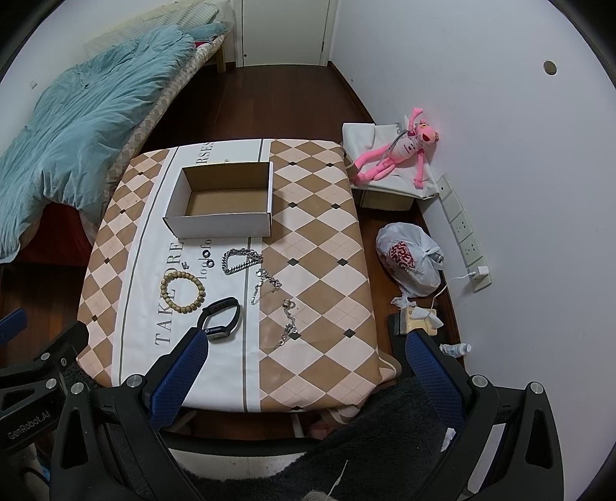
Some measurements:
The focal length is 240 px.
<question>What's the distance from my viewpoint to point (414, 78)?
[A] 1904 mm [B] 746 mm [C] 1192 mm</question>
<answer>[B]</answer>
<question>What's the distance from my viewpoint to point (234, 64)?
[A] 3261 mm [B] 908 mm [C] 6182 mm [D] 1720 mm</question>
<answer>[D]</answer>
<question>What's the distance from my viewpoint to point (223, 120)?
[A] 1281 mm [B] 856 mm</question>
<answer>[A]</answer>
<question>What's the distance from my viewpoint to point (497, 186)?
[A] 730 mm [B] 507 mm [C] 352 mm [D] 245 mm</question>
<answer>[B]</answer>
